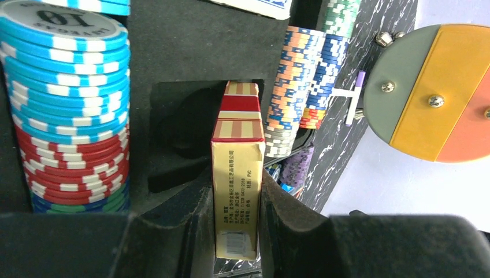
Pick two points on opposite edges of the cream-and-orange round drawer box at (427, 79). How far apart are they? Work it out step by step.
Actual span ≈ 23.0 cm
Endpoints: (427, 27), (427, 160)
Span in pixels = 160 - 27 = 133 px
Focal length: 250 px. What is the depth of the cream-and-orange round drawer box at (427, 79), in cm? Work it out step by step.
Distance = focal length · actual span / span in pixels = 250 · 23.0 / 133 = 43.2 cm
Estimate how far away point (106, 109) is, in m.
0.092
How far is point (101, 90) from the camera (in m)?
0.088
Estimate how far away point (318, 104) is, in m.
0.239
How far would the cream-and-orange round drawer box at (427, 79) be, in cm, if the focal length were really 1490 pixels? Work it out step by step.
Distance = focal length · actual span / span in pixels = 1490 · 23.0 / 133 = 257.7 cm
